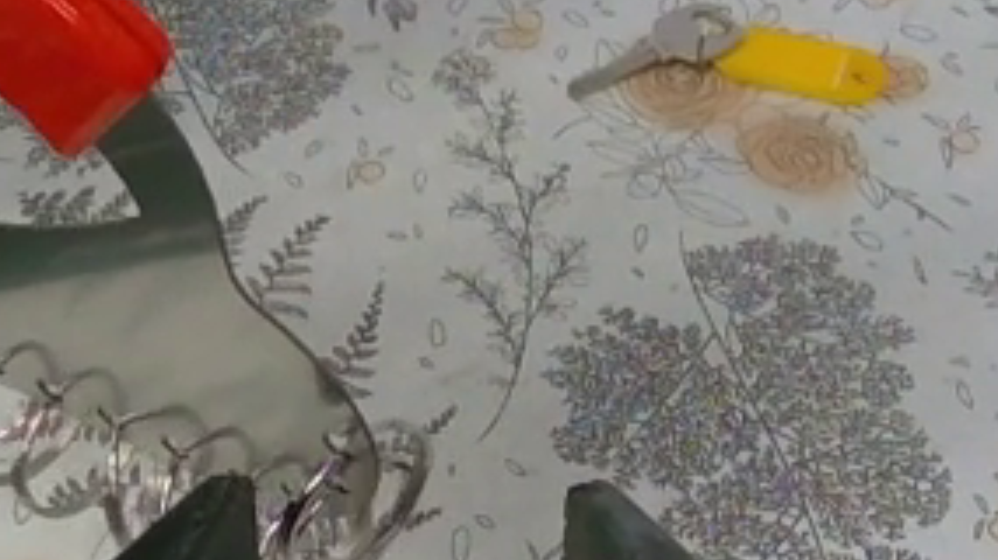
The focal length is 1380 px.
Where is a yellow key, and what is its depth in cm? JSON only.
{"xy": [793, 64], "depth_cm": 37.8}
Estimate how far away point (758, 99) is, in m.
0.376
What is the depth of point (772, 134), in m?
0.369
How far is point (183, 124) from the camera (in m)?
0.394
